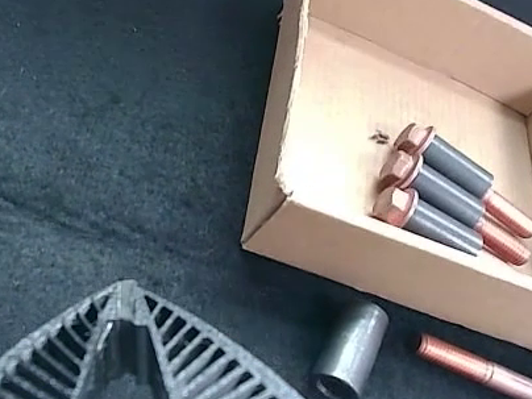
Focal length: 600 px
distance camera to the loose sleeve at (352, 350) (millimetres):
204
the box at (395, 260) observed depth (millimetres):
206
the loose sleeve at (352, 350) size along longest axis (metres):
0.037
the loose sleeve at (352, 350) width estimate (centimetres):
1.7
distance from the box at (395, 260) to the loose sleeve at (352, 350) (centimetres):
3.4
